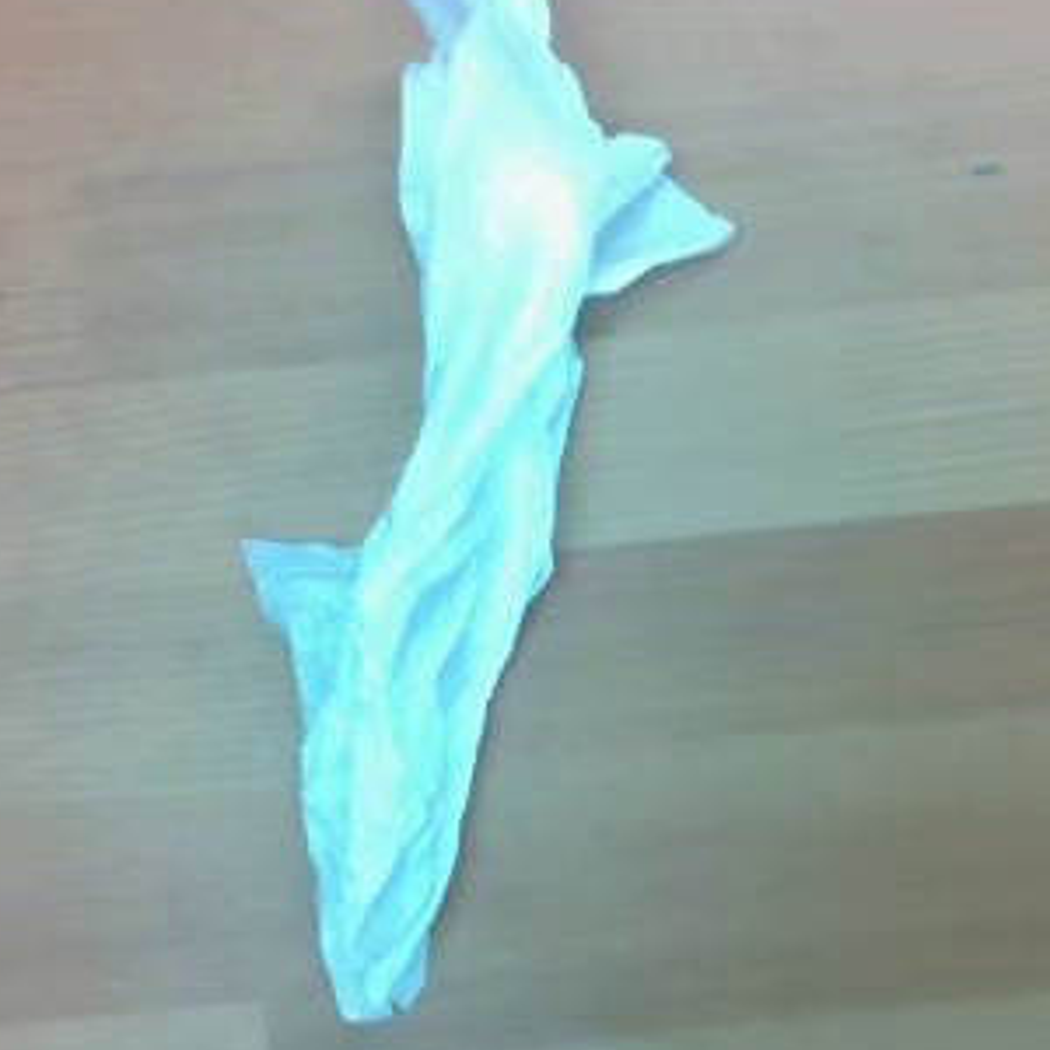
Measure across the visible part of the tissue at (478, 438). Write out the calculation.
True span ≈ 18.8 cm
Edge pixels: (361, 1021), (555, 57)
Span in pixels = sqrt((555 - 361)^2 + (1021 - 57)^2) = 983 px
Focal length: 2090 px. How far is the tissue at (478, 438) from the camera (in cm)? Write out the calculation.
Depth = focal length * true span / span in pixels = 2090 * 18.8 / 983 = 40.0 cm
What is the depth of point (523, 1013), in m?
0.407
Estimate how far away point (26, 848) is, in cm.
40.8
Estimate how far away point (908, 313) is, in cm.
40.8
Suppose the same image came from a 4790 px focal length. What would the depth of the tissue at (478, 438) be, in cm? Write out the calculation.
Depth = focal length * true span / span in pixels = 4790 * 18.8 / 983 = 91.6 cm
